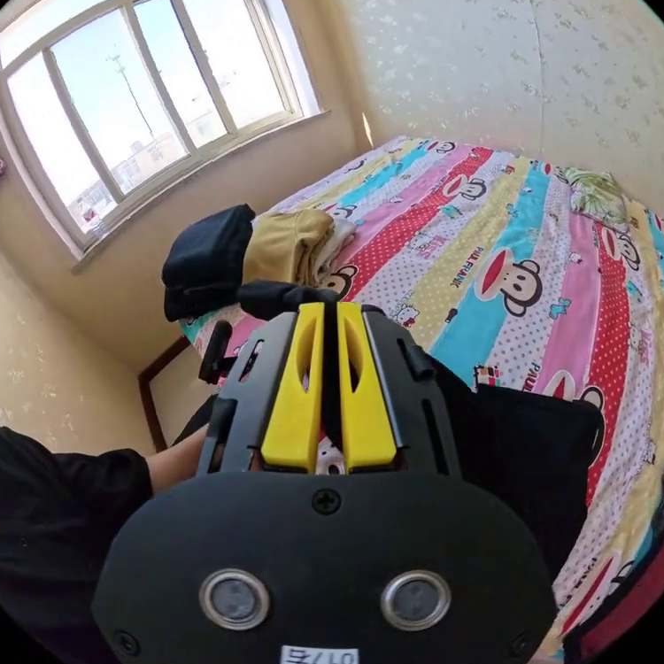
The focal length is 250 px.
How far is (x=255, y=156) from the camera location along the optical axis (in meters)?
1.152

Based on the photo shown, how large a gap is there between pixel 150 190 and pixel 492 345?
1.619m

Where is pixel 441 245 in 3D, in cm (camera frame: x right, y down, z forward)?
(28.5, -21.8, 58.2)

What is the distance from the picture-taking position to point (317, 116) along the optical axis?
1200mm

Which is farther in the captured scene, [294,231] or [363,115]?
[363,115]

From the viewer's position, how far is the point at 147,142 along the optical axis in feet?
2.878

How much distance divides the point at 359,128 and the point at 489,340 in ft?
5.734

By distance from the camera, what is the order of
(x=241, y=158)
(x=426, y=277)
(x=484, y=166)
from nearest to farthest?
(x=426, y=277), (x=484, y=166), (x=241, y=158)

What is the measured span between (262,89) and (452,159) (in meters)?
1.288

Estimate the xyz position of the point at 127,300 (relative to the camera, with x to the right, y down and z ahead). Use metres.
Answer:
(-1.171, -0.156, 1.120)

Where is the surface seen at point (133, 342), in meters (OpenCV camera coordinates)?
(-1.246, 0.090, 1.265)

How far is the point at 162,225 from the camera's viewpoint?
1054 millimetres

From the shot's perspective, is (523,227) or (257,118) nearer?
(523,227)

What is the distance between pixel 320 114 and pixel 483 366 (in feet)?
5.485

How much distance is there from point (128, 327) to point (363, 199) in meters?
1.478

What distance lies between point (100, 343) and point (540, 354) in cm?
193.6

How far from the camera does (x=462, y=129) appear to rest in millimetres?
928

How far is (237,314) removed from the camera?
2.024 ft

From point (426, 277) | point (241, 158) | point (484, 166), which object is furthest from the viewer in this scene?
point (241, 158)

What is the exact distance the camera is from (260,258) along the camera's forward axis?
24.03 inches

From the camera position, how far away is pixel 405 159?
39.12 inches

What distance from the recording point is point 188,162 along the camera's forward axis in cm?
104.5

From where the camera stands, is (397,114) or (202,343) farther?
(397,114)
